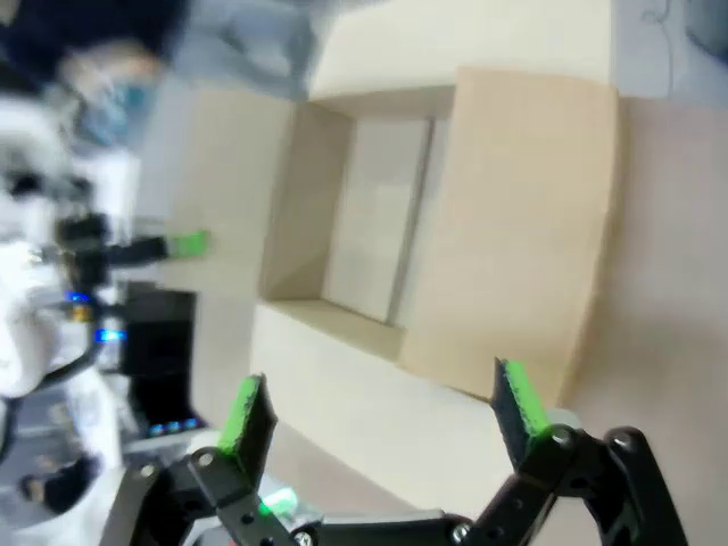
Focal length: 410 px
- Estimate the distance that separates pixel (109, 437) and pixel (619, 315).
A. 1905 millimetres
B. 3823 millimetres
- A. 1905 millimetres
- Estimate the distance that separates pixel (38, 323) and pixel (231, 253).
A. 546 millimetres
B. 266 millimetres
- B. 266 millimetres
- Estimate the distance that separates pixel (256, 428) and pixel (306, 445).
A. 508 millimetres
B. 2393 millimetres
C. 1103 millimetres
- A. 508 millimetres
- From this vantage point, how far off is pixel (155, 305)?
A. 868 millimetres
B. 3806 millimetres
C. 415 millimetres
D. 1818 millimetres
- D. 1818 millimetres
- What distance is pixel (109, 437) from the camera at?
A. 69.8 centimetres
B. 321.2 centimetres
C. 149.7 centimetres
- C. 149.7 centimetres
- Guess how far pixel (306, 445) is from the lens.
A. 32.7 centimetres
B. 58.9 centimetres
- B. 58.9 centimetres
